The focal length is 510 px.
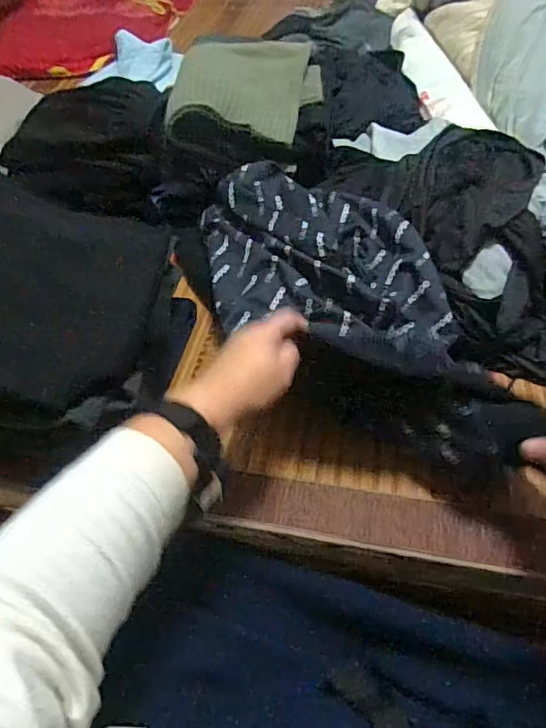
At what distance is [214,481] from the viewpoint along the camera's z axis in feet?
1.48

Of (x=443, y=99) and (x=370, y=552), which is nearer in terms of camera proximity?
(x=370, y=552)

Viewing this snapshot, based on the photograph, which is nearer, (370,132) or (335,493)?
(335,493)

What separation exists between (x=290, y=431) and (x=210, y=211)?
371 mm

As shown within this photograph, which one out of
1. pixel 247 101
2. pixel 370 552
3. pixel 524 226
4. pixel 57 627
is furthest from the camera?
pixel 247 101

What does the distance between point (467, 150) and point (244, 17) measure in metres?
1.25

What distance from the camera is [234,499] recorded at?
1.834ft

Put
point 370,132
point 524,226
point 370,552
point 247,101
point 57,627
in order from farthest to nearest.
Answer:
1. point 370,132
2. point 247,101
3. point 524,226
4. point 370,552
5. point 57,627

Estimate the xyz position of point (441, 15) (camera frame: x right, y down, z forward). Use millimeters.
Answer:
(391, -807, 1192)

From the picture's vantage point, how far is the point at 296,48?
81.0 centimetres

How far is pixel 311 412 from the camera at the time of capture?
2.061 ft

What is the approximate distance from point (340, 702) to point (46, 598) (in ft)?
0.93

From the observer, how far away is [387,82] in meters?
1.08

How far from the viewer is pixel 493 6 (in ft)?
3.44

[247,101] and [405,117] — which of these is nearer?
[247,101]

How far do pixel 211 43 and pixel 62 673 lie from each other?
0.86 metres

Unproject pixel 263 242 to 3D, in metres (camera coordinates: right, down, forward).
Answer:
(-0.014, -0.168, 0.709)

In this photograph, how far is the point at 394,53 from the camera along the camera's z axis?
114.1 centimetres

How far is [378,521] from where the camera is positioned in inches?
21.57

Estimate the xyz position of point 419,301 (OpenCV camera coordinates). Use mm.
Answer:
(184, -79, 647)

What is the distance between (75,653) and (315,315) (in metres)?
0.46

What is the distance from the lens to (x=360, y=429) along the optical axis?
0.61 meters

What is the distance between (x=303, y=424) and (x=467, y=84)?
0.85 meters
